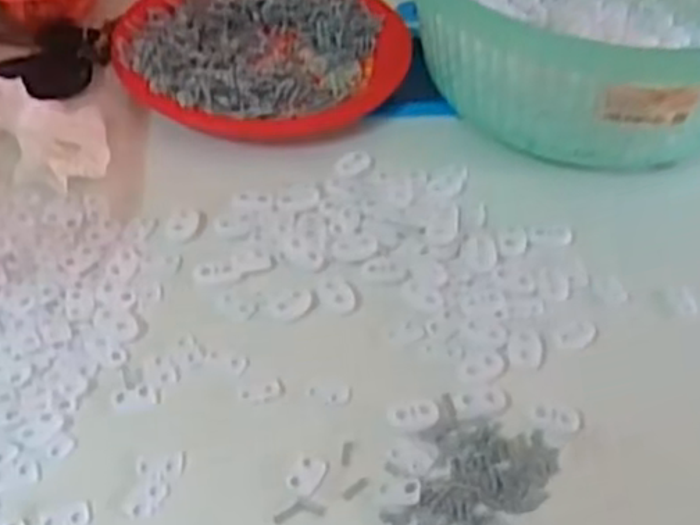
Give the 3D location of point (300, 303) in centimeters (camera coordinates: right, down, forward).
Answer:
(-2.3, 2.0, 42.2)

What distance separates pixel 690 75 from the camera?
431 millimetres

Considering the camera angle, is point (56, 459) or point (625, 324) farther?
point (625, 324)

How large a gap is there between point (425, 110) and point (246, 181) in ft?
0.370

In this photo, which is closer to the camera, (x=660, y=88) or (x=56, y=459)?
(x=56, y=459)

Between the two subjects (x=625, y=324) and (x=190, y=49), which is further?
(x=190, y=49)

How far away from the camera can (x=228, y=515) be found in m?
0.348

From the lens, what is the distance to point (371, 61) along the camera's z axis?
0.549m

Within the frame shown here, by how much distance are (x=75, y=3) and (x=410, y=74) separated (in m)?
0.206

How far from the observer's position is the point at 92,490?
0.355m

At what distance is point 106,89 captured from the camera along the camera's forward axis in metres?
0.534

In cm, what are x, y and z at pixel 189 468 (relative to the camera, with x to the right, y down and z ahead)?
(-6.5, 8.4, 36.2)

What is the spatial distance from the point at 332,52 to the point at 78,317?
23.6 cm

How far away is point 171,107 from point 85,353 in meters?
0.159

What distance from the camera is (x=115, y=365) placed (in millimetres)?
395

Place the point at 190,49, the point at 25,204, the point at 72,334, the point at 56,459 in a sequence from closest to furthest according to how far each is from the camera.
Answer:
the point at 56,459 < the point at 72,334 < the point at 25,204 < the point at 190,49

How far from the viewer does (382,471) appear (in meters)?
0.363

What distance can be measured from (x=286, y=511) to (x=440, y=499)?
0.201 feet

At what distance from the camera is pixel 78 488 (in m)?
0.356

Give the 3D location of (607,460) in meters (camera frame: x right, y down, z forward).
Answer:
(0.107, 0.082, 0.367)

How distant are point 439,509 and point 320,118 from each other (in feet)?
0.797

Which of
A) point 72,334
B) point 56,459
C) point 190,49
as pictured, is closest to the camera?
point 56,459

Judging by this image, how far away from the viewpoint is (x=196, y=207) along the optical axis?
463mm
